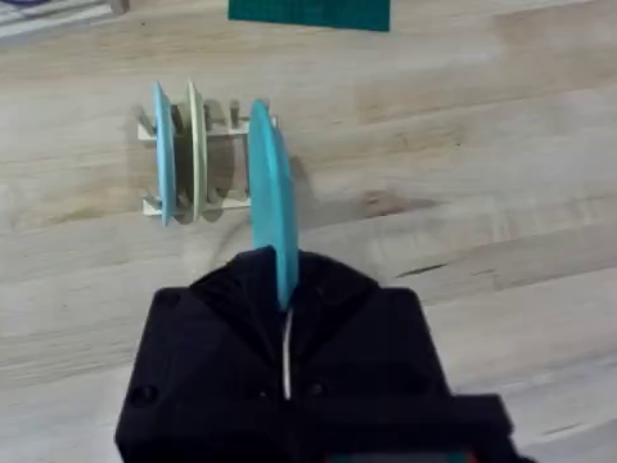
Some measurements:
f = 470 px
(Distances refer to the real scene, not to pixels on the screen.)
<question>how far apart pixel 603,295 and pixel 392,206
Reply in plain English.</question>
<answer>From pixel 603,295 to pixel 392,206 it is 22.6 cm.</answer>
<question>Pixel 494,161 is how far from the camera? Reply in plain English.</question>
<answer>The estimated depth of pixel 494,161 from the camera is 47.7 cm.</answer>
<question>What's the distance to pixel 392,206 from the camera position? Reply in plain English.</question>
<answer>Pixel 392,206 sits 45.8 cm from the camera.</answer>
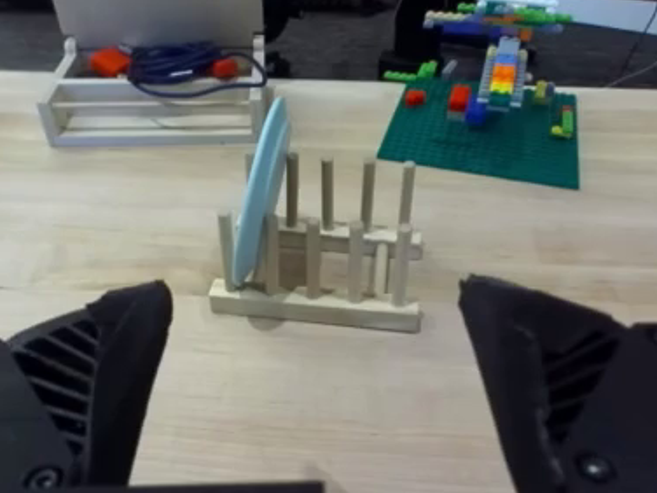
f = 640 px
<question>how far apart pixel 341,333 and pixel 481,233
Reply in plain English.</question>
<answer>From pixel 341,333 to pixel 481,233 it is 14.0 cm.</answer>
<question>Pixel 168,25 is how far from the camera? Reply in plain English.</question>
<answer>The estimated depth of pixel 168,25 from the camera is 58.0 cm.</answer>
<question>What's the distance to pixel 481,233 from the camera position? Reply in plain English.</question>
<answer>Pixel 481,233 sits 45.8 cm from the camera.</answer>
